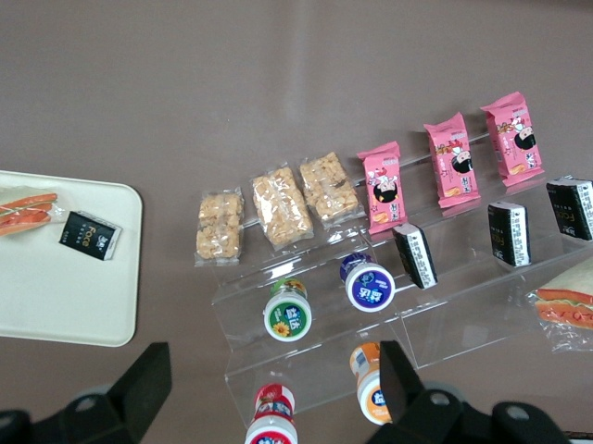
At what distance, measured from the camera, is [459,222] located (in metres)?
0.57

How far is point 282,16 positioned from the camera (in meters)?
0.53

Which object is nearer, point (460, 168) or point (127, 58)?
point (460, 168)

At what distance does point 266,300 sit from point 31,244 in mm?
384

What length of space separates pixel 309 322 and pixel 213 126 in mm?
328

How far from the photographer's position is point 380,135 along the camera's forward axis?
1.811ft

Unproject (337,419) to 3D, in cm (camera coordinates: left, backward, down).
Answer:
(-6.3, -60.6, 33.7)

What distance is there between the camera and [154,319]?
22.86 inches

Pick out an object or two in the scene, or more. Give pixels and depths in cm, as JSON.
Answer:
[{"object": "red gum", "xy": [271, 416], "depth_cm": 37.4}]

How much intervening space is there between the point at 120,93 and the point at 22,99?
0.15 metres

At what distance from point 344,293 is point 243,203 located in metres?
0.22

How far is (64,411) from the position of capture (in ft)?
0.31

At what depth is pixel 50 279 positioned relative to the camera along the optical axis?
0.57m

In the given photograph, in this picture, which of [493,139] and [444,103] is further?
[444,103]

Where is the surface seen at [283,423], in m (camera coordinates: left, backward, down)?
(0.017, -0.366, 0.208)

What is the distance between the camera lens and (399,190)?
0.50 m

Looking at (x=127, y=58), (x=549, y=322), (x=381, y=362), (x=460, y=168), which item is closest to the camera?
(x=381, y=362)

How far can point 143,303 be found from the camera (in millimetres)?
577
